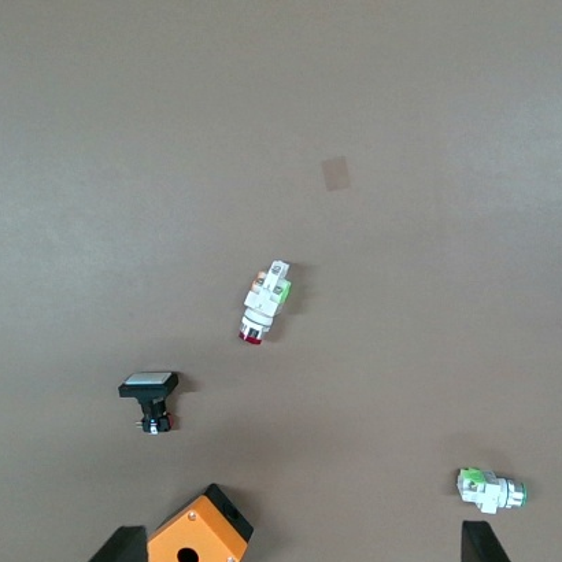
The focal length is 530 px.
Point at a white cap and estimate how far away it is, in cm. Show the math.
Position in the image: (150, 398)
Endpoints: (148, 372), (148, 433)
Span in pixels = 433 − 372 = 61 px
Physical span ≈ 6.3 cm
Depth = focal length × physical span / span in pixels = 530 × 6.3 / 61 = 54.7 cm
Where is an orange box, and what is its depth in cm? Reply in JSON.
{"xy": [198, 540], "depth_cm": 50.4}
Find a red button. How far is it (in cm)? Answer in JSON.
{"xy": [265, 302], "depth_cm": 49.7}
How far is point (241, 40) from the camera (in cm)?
49.4
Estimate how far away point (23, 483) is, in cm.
58.1
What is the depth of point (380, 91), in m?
0.492
